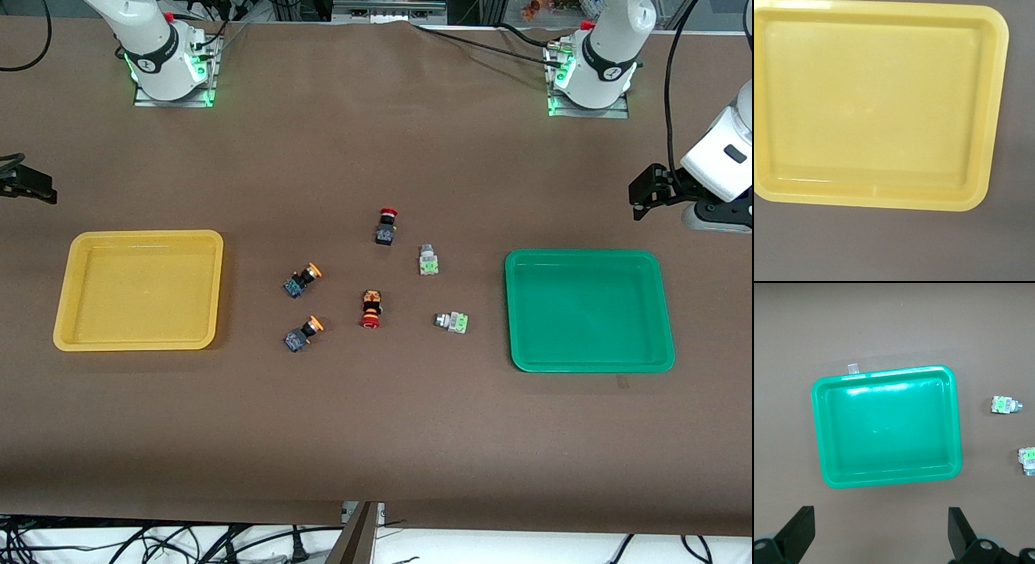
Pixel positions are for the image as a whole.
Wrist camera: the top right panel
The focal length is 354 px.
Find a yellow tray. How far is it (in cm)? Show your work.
Location: (871, 103)
Edge pixels: (865, 207), (873, 0)
Size in the image = √((873 - 865)² + (207 - 0)²) = 207 px
Real size ≈ 26.9 cm
Depth = focal length · real size / size in the image = 354 · 26.9 / 207 = 46.0 cm
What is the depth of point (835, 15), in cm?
43.8
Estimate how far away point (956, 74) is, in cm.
46.5
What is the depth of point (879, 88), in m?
0.474
